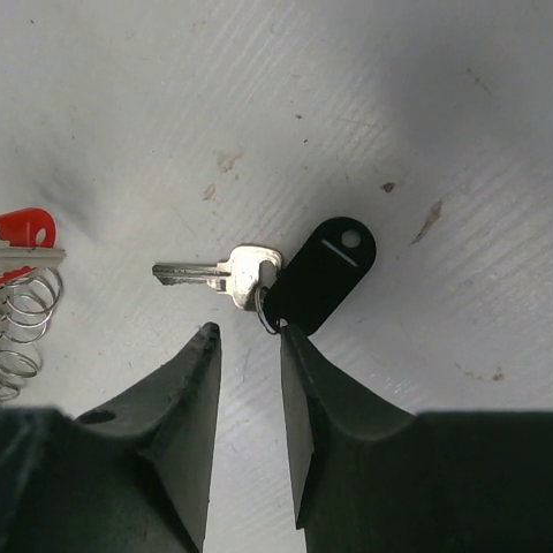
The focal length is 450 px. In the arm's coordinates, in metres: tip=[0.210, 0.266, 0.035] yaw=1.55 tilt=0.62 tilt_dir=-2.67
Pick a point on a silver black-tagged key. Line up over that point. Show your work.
Silver black-tagged key: at (259, 278)
Where the gripper would land: (264, 314)
Gap right in the picture ≈ -0.002 m
Gap up in the picture ≈ 0.013 m
Picture right, in the arm's axes = (cos(yaw), sin(yaw)) = (cos(1.55), sin(1.55)) = (0.021, 1.000)
Picture up, in the arm's axes = (-sin(yaw), cos(yaw)) = (-1.000, 0.021)
Move = gap right · picture right + gap up · picture up = -0.002 · (0.021, 1.000) + 0.013 · (-1.000, 0.021) = (-0.013, -0.002) m
New position = tip + move = (0.210, 0.266) + (-0.013, -0.002) = (0.197, 0.264) m
Length of the move = √((-0.013)² + (-0.002)²) = 0.013 m
Lined up before the move (within 0.02 m)? 0.013 < 0.02, so yes
